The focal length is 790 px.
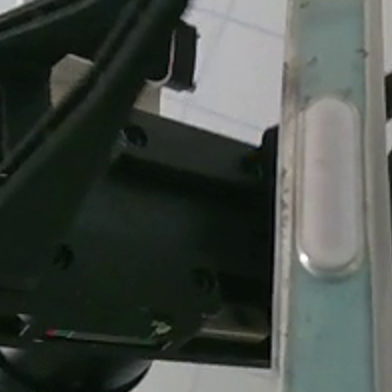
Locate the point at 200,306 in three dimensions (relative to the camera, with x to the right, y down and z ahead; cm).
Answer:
(0.2, 2.7, 19.5)

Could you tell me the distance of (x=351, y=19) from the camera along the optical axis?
86 millimetres

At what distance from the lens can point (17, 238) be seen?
0.164m

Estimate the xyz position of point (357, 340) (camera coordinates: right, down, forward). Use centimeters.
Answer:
(1.4, 1.3, 6.9)

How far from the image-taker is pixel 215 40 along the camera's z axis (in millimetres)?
685

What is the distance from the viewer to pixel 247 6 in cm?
68.4

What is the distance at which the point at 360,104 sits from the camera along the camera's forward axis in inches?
3.16

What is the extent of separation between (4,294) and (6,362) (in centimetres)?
5.9

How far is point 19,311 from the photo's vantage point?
17.7 cm

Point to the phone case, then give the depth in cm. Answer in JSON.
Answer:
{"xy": [330, 236], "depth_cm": 7.3}

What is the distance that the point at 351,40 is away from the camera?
3.32 inches

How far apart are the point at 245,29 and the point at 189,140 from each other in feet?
1.563

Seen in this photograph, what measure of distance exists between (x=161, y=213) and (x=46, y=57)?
0.050 meters

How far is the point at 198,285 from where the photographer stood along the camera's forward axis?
20.2 centimetres
